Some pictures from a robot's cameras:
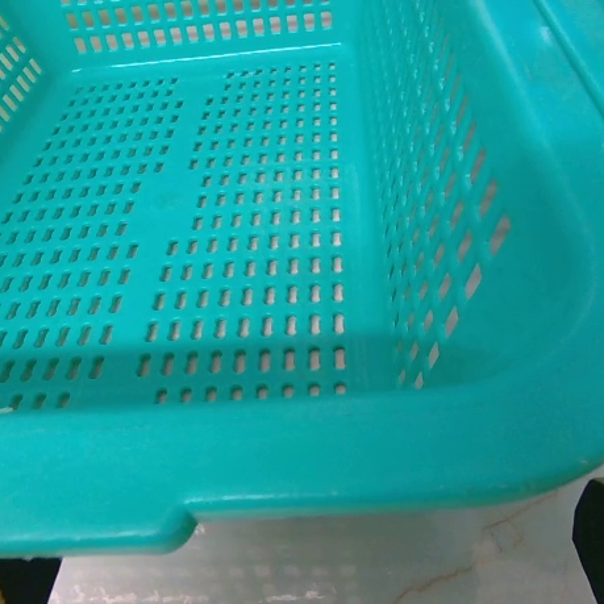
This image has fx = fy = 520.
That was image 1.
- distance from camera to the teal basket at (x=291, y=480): 55 mm
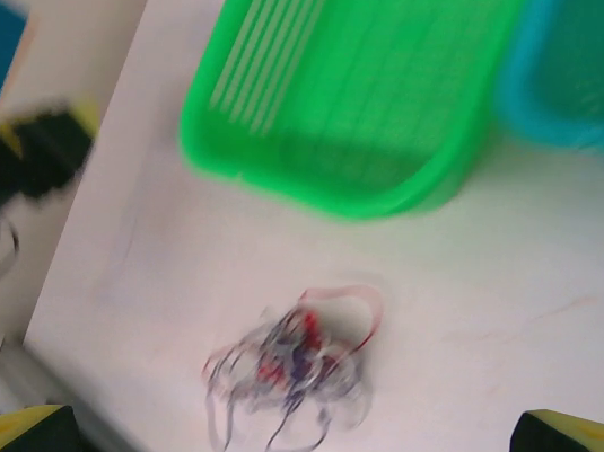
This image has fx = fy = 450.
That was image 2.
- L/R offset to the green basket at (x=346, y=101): right: 49 mm
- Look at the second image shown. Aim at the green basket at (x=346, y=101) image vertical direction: up
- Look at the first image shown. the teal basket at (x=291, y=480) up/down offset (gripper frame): up: 32 mm
